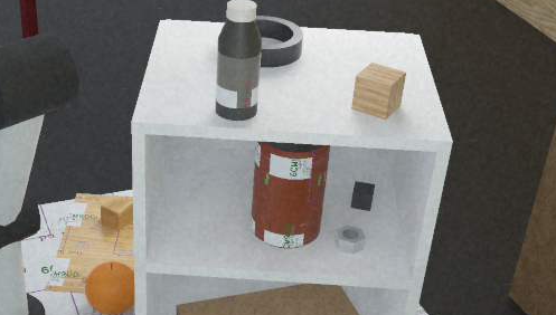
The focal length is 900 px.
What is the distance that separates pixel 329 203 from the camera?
117.8 centimetres

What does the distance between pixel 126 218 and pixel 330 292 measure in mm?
362

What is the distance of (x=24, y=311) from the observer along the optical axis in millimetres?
1177

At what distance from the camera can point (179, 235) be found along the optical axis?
3.595 ft

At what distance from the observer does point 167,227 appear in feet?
3.634

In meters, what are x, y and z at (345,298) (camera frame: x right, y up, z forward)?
(0.095, -0.200, 1.277)

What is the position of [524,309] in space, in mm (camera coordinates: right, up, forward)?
(732, -456, 2728)

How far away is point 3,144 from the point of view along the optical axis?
96.1 centimetres

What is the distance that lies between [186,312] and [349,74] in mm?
403

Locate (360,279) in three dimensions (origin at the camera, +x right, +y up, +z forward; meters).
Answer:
(0.096, -0.143, 1.055)

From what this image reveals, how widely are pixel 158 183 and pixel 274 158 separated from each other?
0.190 meters

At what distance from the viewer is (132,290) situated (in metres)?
1.233

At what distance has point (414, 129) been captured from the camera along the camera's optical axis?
0.975 meters

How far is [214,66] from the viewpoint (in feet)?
3.515

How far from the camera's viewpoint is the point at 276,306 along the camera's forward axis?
125.1cm
